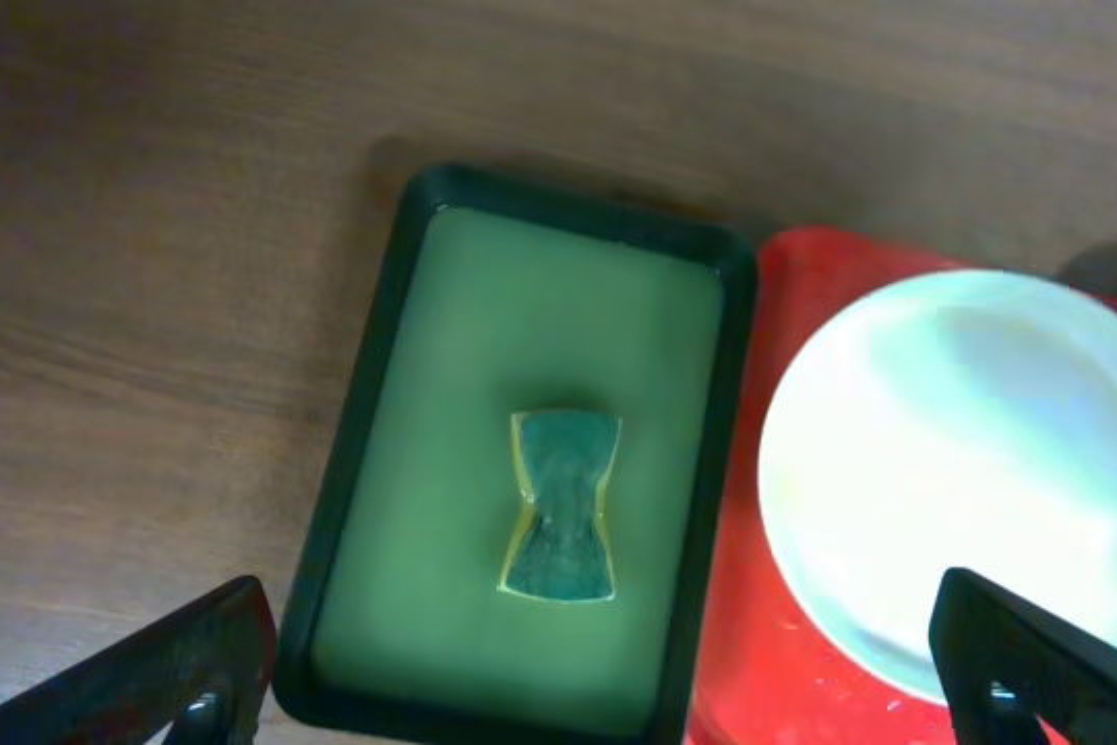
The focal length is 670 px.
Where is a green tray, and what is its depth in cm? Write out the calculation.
Position in the image: (348, 499)
Opposite edges: (335, 437), (717, 501)
Size in the image = sqrt((717 - 335)**2 + (501 - 437)**2) = 387 px
Actual size ~ 19.3 cm
Depth = focal length * actual size / size in the image = 670 * 19.3 / 387 = 33.4 cm
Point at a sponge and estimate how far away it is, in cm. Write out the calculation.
Position in the image: (561, 508)
Opposite edges: (556, 601), (563, 410)
Size in the image = sqrt((563 - 556)**2 + (601 - 410)**2) = 191 px
Actual size ~ 9.0 cm
Depth = focal length * actual size / size in the image = 670 * 9.0 / 191 = 31.6 cm
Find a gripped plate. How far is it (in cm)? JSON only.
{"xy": [981, 479], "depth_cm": 28.6}
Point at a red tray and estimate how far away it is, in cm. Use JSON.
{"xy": [741, 621], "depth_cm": 35.2}
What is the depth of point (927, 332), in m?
0.283
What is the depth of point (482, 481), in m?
0.347
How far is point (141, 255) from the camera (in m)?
0.352
